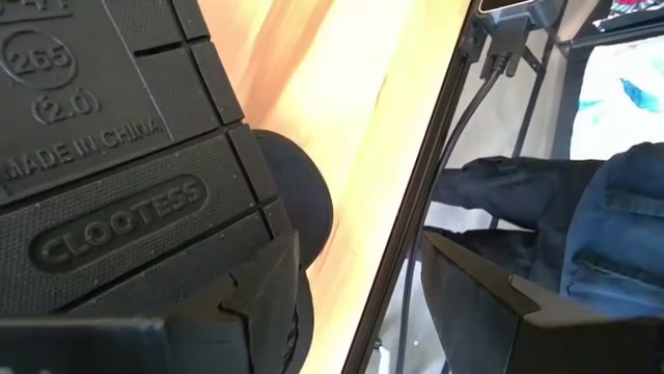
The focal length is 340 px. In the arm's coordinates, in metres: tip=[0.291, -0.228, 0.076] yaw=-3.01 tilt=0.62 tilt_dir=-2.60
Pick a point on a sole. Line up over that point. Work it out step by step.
Sole: pixel (114, 156)
Going straight down, the gripper lands at: (291, 220)
Offset right in the image ≈ -0.067 m
Offset up in the image ≈ 0.030 m
Image right, in the arm's axes = (cos(yaw), sin(yaw)) = (cos(-3.01), sin(-3.01)) = (-0.991, -0.131)
Image up, in the arm's axes = (-sin(yaw), cos(yaw)) = (0.131, -0.991)
Move = offset right × image right + offset up × image up = -0.067 × (-0.991, -0.131) + 0.030 × (0.131, -0.991) = (0.070, -0.021) m
New position = tip + move = (0.291, -0.228) + (0.070, -0.021) = (0.361, -0.249) m
Distance to move = √(0.070² + (-0.021)²) = 0.073 m
Lined up before moving (within 0.02 m)? 0.073 ≥ 0.02, so no
